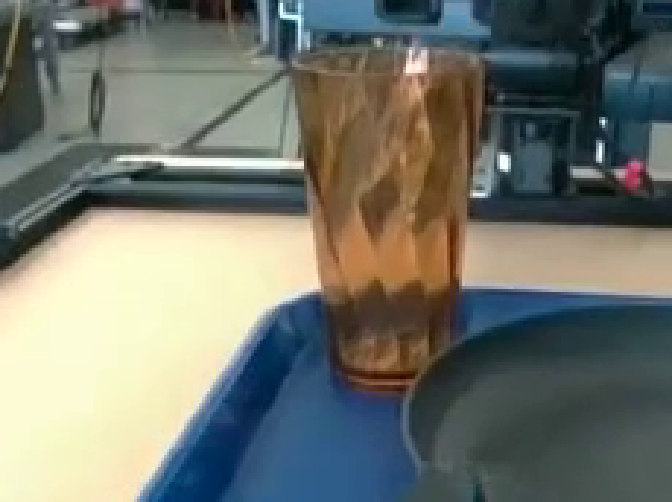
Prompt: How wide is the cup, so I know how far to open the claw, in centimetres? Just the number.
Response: 7.5

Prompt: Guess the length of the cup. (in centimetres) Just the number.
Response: 17.3

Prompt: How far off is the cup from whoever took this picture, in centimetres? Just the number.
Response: 41.7

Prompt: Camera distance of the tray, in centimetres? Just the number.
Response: 41.8

